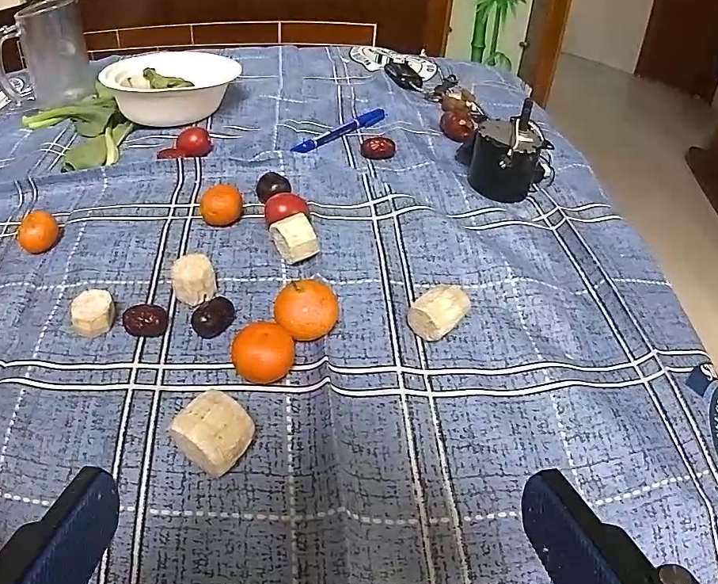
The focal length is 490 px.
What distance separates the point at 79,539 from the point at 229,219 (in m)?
0.289

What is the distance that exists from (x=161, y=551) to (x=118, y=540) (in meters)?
0.022

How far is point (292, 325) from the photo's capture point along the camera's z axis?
26.0 cm

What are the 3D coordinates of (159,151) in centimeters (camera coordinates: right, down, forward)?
(-17.6, -12.9, 39.8)

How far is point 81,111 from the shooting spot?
1.487 feet

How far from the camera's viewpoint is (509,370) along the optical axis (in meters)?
0.270

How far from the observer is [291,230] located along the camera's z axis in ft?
0.996

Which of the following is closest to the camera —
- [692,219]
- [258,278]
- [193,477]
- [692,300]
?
[193,477]

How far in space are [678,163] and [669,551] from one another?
9.974 ft

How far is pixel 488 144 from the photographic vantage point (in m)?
0.376

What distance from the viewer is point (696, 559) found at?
173 millimetres

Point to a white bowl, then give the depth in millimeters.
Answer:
(169,100), 416 millimeters

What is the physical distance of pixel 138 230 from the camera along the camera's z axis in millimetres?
331

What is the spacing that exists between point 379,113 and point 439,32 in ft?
1.909

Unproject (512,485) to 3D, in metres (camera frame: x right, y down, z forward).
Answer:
(0.078, 0.094, 0.219)

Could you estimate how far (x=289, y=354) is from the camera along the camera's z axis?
0.246m

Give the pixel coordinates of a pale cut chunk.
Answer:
(212, 429)

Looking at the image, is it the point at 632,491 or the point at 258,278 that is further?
the point at 258,278

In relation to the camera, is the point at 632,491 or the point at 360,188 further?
the point at 360,188
